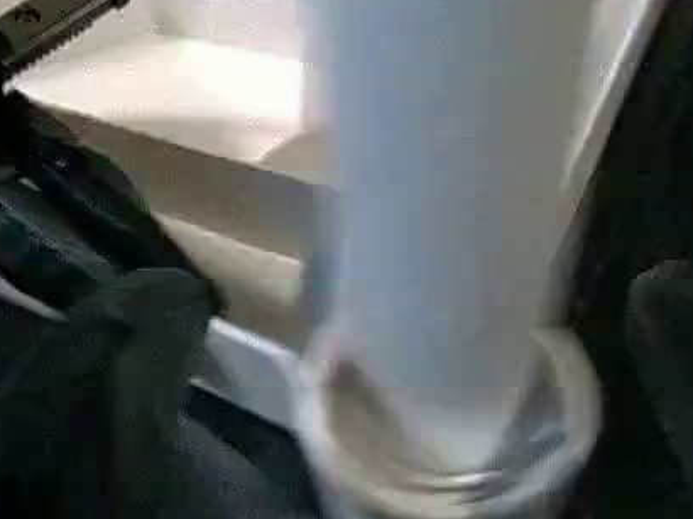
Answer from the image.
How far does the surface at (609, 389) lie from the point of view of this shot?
Depth: 19.5 centimetres.
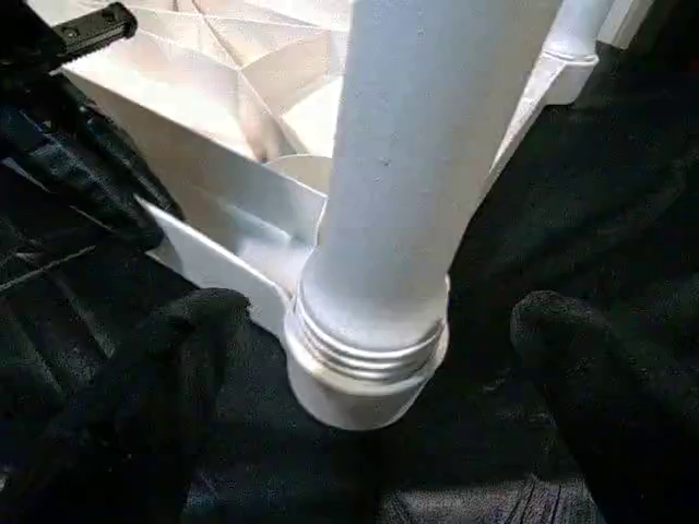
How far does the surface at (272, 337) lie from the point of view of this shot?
Depth: 19.0 centimetres.
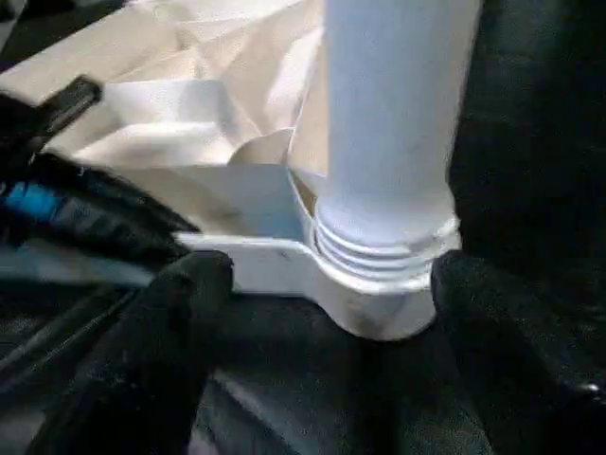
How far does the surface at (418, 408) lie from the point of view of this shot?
Depth: 14.4 centimetres.
